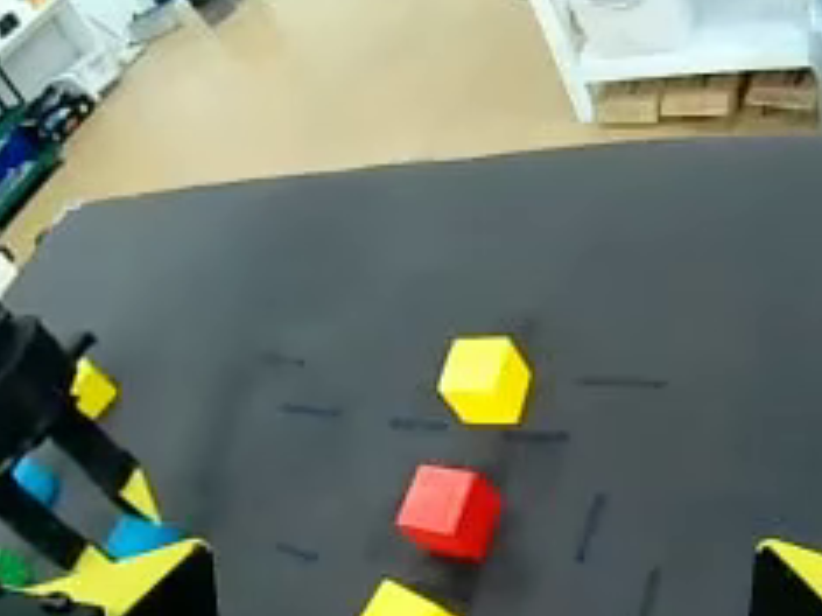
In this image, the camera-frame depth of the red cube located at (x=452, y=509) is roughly 30 centimetres.
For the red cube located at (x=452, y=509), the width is 4 centimetres.
